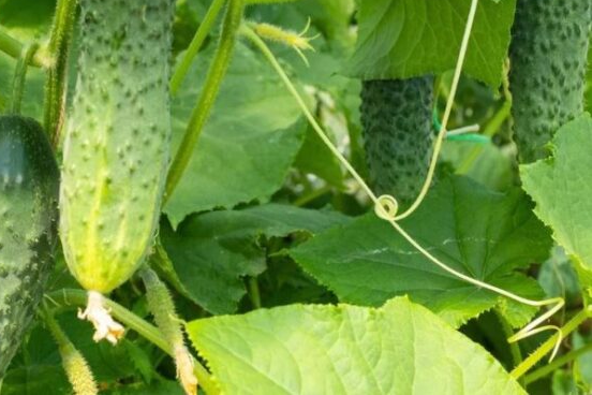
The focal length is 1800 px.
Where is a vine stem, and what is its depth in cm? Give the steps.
Position in the image: (393, 219)
Endpoints: (241, 29), (553, 351)
Size in the image = √((553 − 241)² + (351 − 29)²) = 448 px
True size ≈ 13.9 cm
Depth = focal length × true size ÷ size in the image = 1800 × 13.9 ÷ 448 = 55.8 cm
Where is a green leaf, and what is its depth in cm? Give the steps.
Position in the image: (448, 238)
Endpoints: (300, 264), (549, 245)
Size in the image = √((549 − 300)² + (264 − 245)²) = 250 px
True size ≈ 8.3 cm
Depth = focal length × true size ÷ size in the image = 1800 × 8.3 ÷ 250 = 59.8 cm
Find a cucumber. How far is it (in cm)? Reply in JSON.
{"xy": [121, 81], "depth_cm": 48.2}
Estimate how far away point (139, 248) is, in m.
0.479
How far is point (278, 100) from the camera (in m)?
0.704
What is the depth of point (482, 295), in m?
0.570
